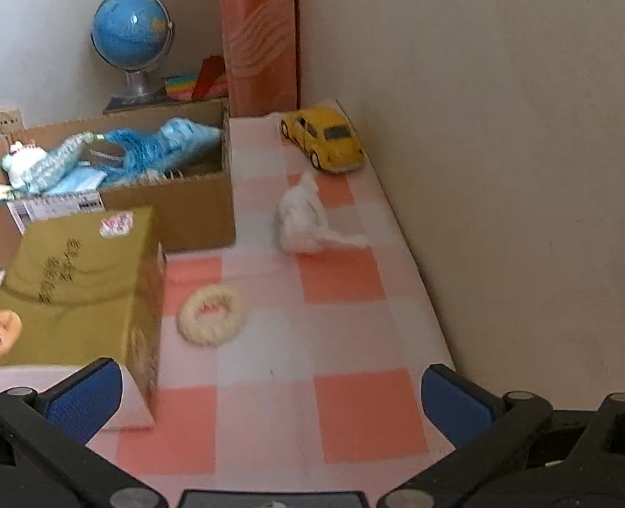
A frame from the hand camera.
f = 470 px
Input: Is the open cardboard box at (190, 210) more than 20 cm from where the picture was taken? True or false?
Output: True.
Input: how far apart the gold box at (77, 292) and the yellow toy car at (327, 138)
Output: 27.2 cm.
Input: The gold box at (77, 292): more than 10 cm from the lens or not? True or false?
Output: True.
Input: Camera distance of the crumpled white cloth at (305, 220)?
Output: 31.6 cm.
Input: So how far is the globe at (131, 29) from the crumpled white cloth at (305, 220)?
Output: 90.7 cm.
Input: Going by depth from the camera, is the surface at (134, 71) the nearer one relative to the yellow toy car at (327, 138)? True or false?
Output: False.
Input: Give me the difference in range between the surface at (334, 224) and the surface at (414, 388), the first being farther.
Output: 11.8 cm.
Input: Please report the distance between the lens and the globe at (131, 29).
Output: 94.6 cm.
